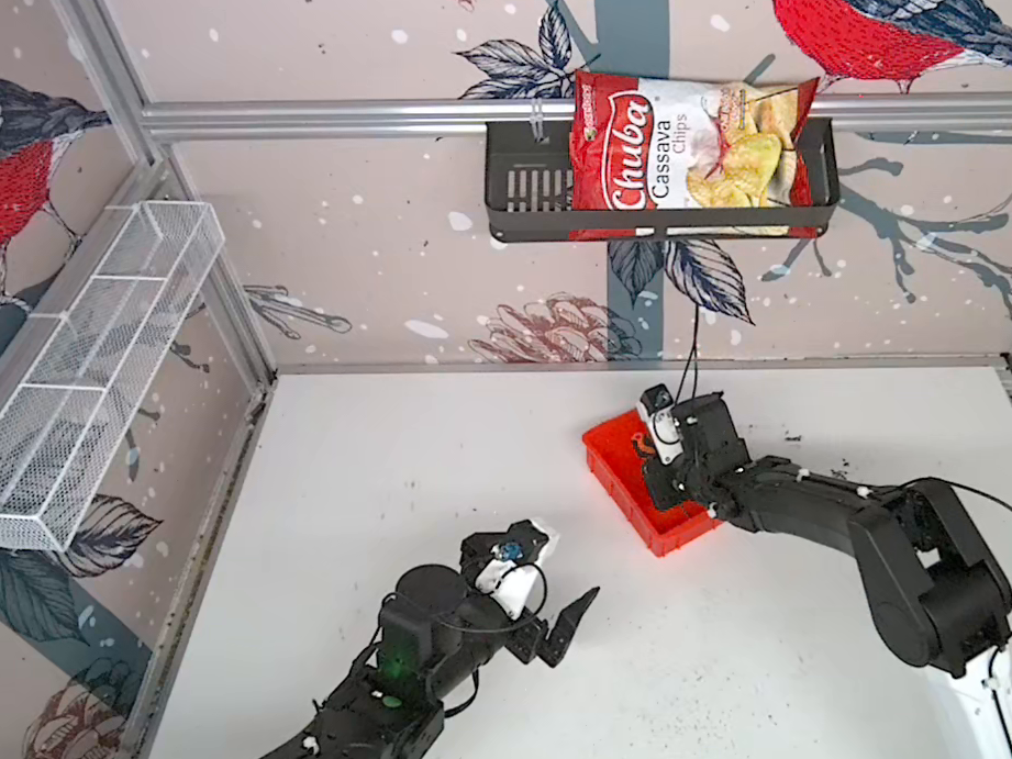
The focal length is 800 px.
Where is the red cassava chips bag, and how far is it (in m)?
(640, 142), 0.891 m
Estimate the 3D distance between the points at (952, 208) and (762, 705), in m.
0.701
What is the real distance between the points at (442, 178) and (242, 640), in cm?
62.1
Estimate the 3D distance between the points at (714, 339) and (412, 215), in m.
0.486
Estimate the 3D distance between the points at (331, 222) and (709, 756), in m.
0.826
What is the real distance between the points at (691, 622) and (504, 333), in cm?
53.8
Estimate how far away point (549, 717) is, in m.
0.889
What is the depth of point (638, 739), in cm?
87.2
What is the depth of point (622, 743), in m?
0.871
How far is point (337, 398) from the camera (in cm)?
124.0
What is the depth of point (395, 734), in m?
0.614
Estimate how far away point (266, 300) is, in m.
1.180
